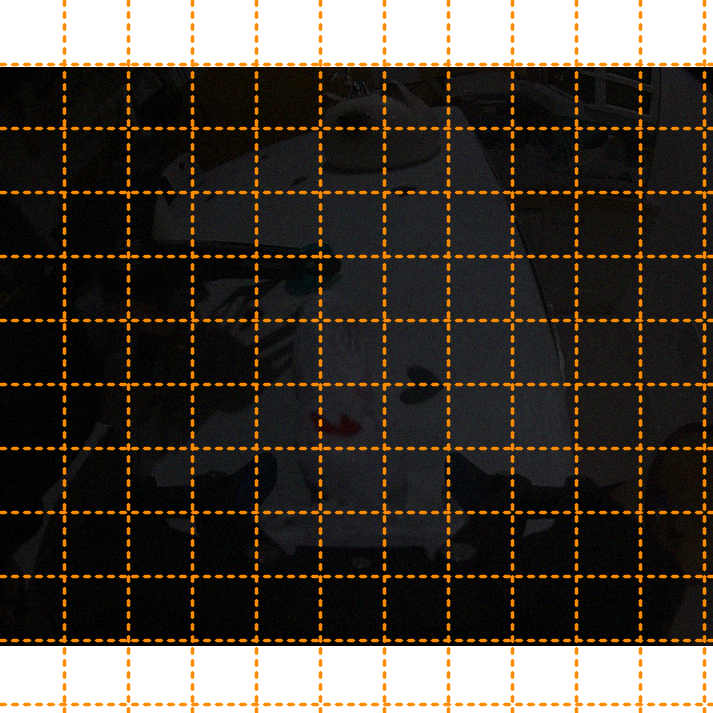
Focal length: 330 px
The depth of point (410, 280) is 25.9 centimetres.
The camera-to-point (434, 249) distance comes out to 27.2 centimetres.
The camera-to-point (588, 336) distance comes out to 97.3 centimetres.
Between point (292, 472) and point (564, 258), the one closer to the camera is point (292, 472).
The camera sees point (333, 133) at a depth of 36.4 centimetres.
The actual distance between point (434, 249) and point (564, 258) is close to 81.4 centimetres.
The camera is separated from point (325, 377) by 13.3 centimetres.
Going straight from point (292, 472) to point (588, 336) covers 115.8 centimetres.
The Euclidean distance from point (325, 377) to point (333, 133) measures 40.6 centimetres.
